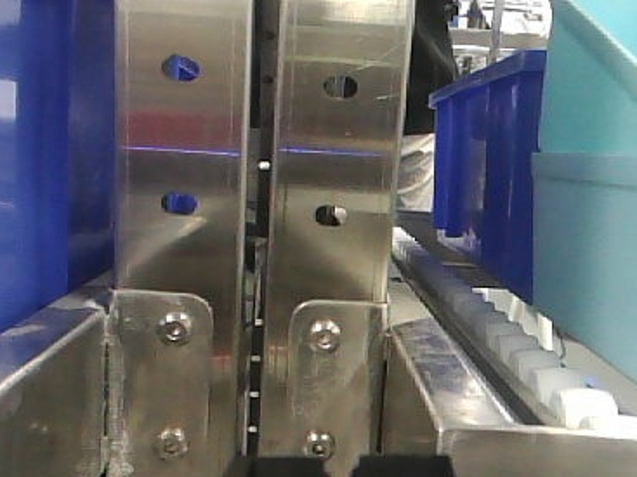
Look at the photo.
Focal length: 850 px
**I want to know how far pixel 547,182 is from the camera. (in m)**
0.487

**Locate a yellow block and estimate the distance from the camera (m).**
Not in frame

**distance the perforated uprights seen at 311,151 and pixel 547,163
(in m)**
0.218

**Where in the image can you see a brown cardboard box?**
No brown cardboard box in this image

